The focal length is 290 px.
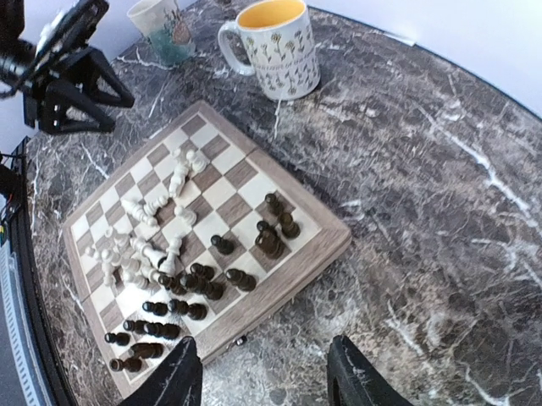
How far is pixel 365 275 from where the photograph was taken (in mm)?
254

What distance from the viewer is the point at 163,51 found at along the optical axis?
479mm

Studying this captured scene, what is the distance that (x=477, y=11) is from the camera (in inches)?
10.05

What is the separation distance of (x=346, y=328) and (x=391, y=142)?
208 mm

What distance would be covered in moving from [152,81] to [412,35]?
19.16 inches

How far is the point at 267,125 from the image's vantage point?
368 mm

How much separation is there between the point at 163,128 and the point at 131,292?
26.0 cm

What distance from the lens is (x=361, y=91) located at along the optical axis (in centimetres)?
35.4

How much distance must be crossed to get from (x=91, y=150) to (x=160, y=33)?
24.9 cm

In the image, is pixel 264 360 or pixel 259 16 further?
pixel 259 16

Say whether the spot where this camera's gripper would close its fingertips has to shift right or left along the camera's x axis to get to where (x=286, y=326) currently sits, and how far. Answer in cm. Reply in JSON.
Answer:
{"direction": "right", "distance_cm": 2.1}

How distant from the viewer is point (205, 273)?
0.839ft

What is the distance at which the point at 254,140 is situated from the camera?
0.36 m

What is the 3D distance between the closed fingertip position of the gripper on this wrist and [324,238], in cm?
17.3

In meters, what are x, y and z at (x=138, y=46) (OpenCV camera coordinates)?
(-0.324, -0.409, 0.631)

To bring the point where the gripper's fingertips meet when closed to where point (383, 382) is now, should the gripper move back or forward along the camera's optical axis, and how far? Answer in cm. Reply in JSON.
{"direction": "back", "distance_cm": 3.3}

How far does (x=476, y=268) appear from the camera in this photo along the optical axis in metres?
0.22

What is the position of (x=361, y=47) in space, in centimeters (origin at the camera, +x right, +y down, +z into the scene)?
(15.5, -24.6, 39.6)

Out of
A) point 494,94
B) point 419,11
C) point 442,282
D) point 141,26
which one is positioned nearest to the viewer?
point 442,282

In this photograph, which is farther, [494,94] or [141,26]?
[141,26]

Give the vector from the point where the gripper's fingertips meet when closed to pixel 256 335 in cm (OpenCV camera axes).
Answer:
(-0.7, 7.3, 16.2)

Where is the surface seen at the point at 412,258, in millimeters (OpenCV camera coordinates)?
(141, 52, 247)

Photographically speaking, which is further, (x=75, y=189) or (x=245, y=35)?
(x=75, y=189)

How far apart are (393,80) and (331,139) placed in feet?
0.45

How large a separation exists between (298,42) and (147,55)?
448 mm

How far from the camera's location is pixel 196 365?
0.09 metres

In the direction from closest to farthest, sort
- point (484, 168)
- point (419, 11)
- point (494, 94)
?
1. point (484, 168)
2. point (494, 94)
3. point (419, 11)
